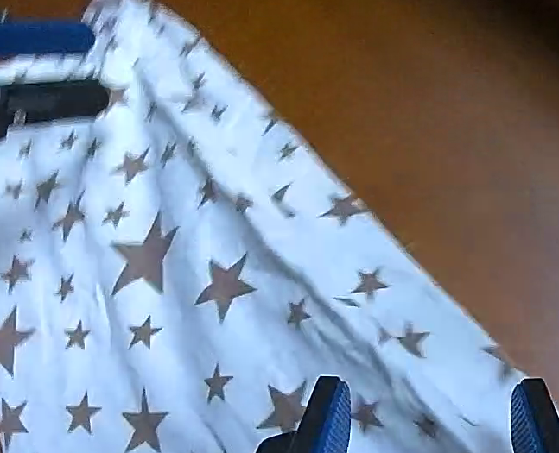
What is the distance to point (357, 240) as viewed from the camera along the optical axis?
179 millimetres

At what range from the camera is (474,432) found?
0.429 ft

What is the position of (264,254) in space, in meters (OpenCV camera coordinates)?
(-0.005, 0.009, 0.184)

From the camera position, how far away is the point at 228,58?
0.889 ft

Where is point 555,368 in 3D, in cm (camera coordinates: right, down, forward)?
(8.3, 4.4, 14.2)

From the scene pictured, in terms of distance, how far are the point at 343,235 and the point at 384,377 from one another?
5.3 centimetres

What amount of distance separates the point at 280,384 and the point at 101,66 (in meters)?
0.209

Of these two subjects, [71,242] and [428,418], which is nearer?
[428,418]

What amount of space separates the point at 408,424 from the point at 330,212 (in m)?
0.080

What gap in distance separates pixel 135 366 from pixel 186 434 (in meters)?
0.033

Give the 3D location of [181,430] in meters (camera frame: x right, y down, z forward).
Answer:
(-0.035, 0.066, 0.165)

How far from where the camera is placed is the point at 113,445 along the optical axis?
17.2cm

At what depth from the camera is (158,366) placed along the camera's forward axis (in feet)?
0.588

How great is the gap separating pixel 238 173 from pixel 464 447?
13.0cm

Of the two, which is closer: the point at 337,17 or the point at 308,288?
the point at 308,288

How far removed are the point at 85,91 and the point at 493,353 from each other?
0.615ft

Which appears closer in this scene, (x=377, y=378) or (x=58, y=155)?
(x=377, y=378)

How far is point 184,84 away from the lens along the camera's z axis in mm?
250

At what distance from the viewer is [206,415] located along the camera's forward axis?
0.538ft

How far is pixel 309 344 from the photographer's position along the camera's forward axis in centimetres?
16.4

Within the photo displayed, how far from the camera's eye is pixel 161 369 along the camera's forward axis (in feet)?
0.586
